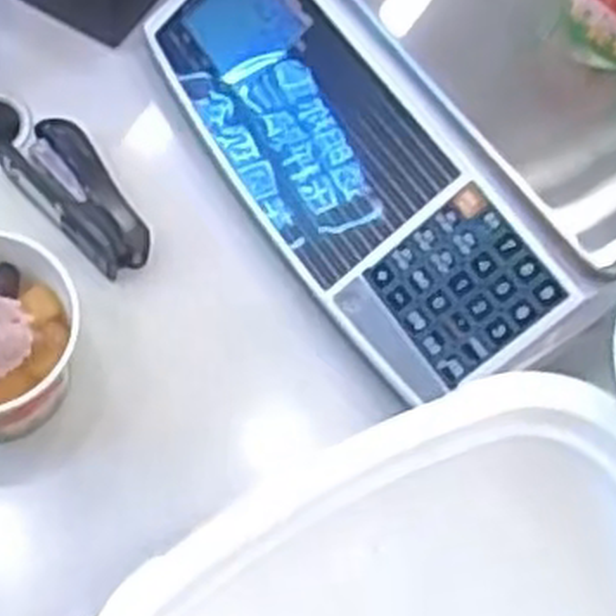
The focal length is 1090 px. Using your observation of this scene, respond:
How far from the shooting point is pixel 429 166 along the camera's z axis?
0.62 m

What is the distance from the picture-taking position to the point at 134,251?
0.66 metres

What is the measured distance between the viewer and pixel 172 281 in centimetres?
68.2

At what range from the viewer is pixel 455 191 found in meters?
0.60

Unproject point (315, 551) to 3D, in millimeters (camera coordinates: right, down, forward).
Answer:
(2, 106, 495)

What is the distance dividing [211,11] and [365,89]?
0.12 m

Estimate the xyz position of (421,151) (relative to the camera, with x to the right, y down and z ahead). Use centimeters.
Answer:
(6.2, -8.8, 61.7)

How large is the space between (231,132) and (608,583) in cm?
34.2

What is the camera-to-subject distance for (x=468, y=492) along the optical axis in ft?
1.60

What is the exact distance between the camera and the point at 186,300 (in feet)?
2.23

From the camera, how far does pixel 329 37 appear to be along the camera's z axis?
0.64m

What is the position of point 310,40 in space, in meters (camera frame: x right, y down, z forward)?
(0.001, -0.160, 0.648)

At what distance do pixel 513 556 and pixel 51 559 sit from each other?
10.03 inches

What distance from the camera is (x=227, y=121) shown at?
0.68 metres

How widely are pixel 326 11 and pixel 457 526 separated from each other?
310 millimetres

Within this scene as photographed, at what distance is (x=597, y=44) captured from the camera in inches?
24.19
